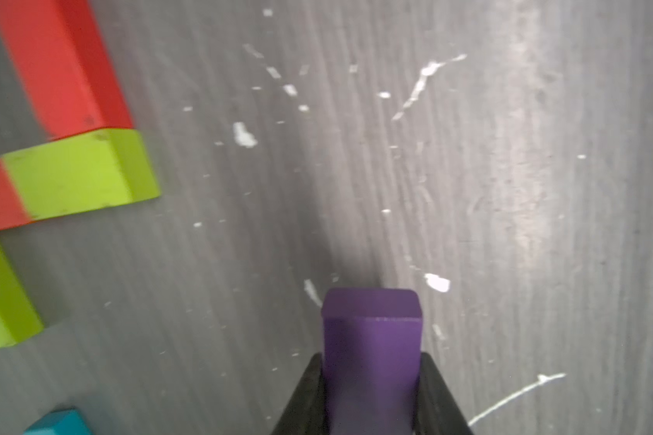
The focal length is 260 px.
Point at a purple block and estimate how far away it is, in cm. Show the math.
Pixel: (371, 318)
Endpoints: (324, 376), (418, 376)
Apparent span = 418 - 324 = 94 px
Physical span: about 2.9 cm
Distance from the camera = focal length * physical span / apparent span = 260 * 2.9 / 94 = 8.0 cm
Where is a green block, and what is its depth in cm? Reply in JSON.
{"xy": [90, 171], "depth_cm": 11.0}
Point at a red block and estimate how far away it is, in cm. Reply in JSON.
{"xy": [79, 107], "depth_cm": 10.3}
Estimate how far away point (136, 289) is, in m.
0.142
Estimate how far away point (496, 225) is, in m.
0.108
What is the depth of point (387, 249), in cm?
11.7
